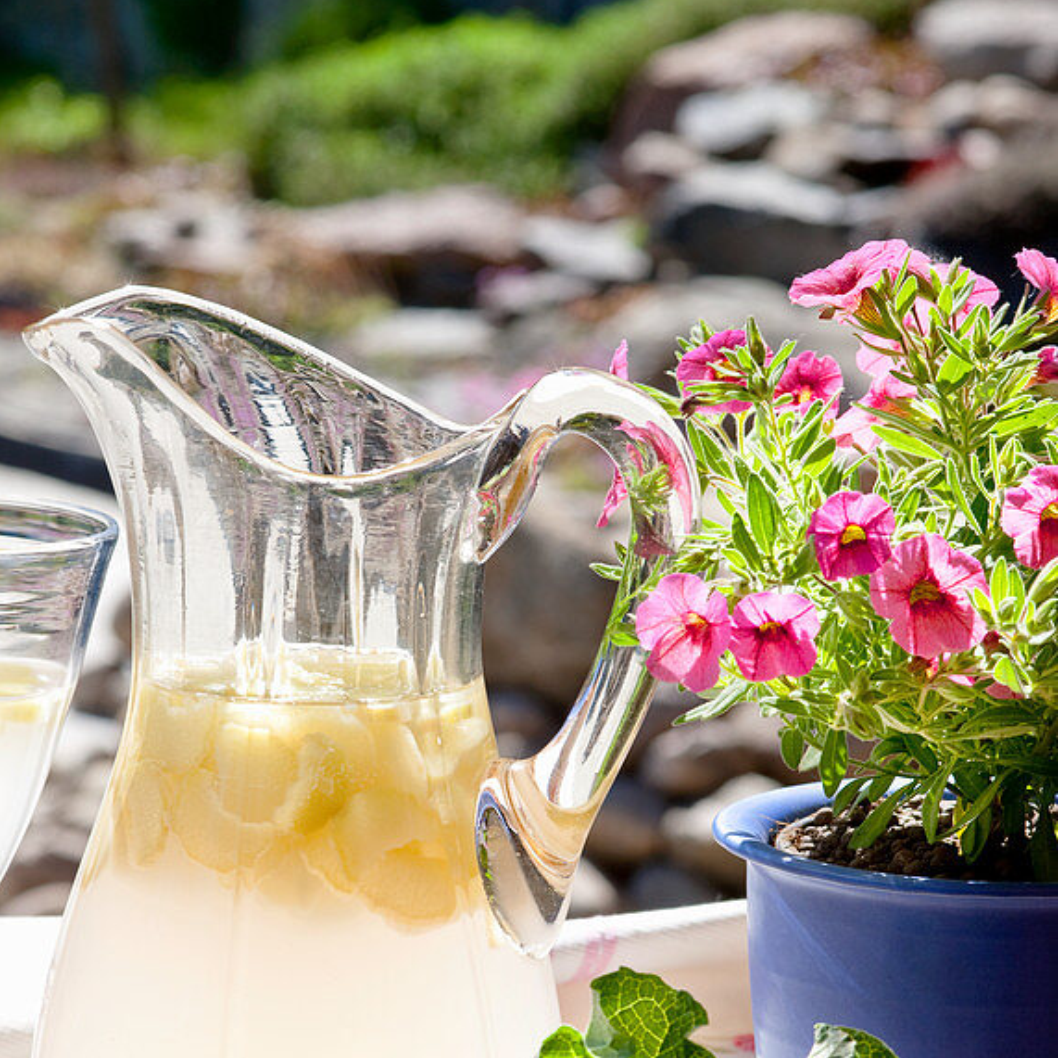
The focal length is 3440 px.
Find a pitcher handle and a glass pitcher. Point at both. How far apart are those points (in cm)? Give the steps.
Pitcher handle: at (616, 679), depth ≈ 87.6 cm
Glass pitcher: at (312, 779), depth ≈ 86.2 cm
Difference in the image plane ≈ 8.1 cm
Depth difference = 87.6 − 86.2 = 1.4 cm
Straight-line distance = √(difference in the image plane² + depth difference²) = √(8.1² + 1.4²) = 8.2 cm
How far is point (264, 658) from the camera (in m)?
0.865
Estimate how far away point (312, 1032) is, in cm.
85.2
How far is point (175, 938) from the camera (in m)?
0.864
